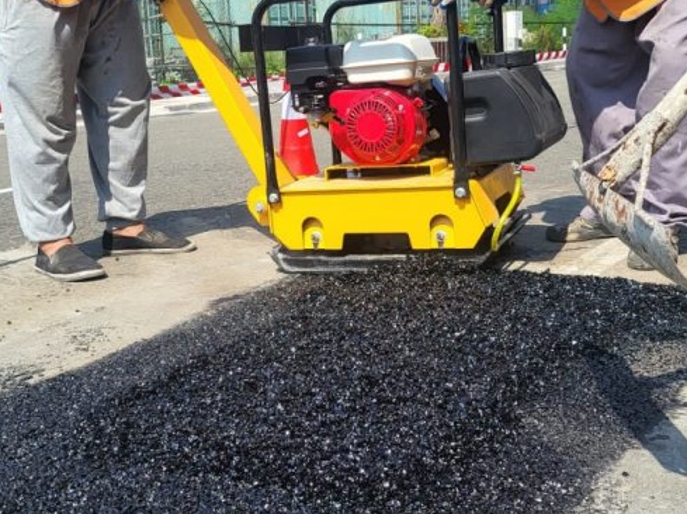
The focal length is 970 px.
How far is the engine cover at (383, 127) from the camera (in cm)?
353.3
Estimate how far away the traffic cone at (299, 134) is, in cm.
398.6
